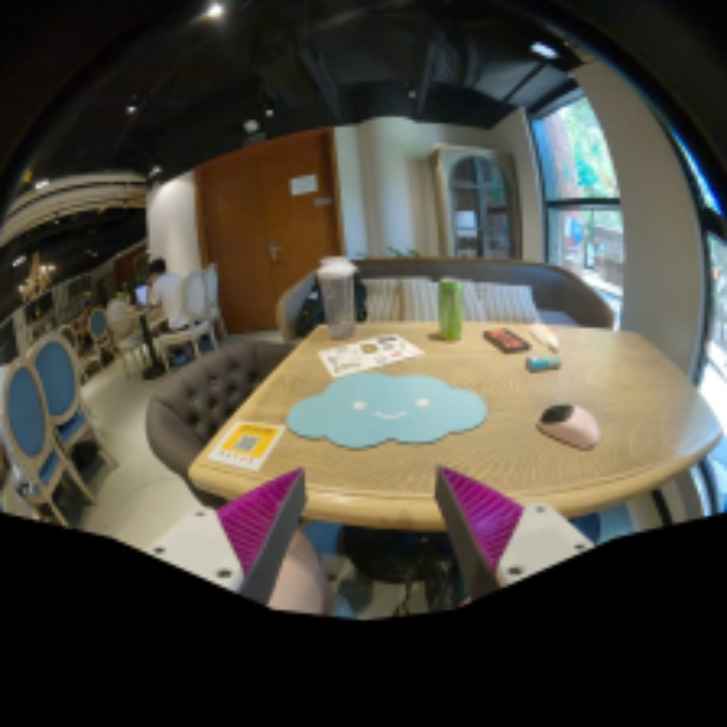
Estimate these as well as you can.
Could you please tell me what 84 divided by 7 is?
84 divided by 7 is 12.
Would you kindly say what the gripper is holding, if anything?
The gripper isn't holding anything.
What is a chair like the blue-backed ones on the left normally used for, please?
It is normally used for sitting on.
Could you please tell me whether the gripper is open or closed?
The gripper is open, with a wide gap between its two fingers.
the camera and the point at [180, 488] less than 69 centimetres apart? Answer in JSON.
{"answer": false}
